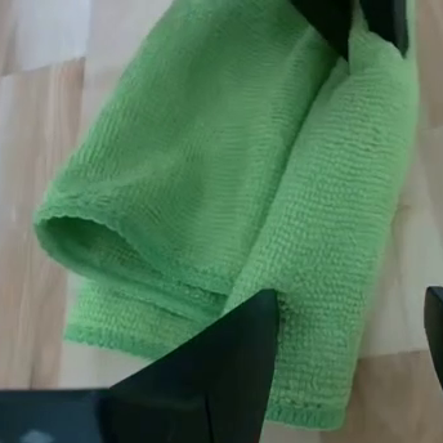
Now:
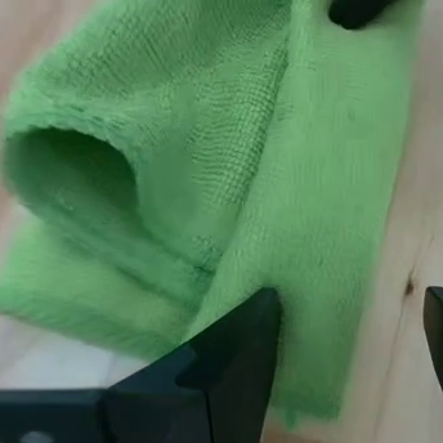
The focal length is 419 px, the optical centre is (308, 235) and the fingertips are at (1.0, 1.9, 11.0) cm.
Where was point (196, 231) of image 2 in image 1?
[209, 265]
